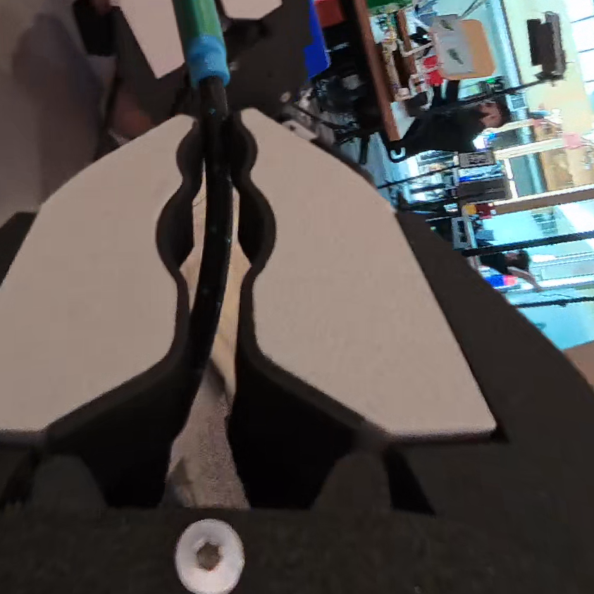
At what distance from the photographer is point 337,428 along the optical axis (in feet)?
0.232

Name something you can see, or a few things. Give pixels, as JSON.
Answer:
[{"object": "black braided HDMI cable", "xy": [215, 225]}]

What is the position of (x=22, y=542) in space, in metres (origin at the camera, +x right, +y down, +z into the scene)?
(-0.025, 0.021, 0.053)

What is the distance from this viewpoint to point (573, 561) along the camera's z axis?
0.209 ft

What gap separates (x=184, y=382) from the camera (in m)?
0.079

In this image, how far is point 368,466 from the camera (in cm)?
6.7

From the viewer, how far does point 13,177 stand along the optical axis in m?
0.265

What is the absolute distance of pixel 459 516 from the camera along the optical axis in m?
0.065

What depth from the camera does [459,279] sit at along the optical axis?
0.288ft

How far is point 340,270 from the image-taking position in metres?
0.087
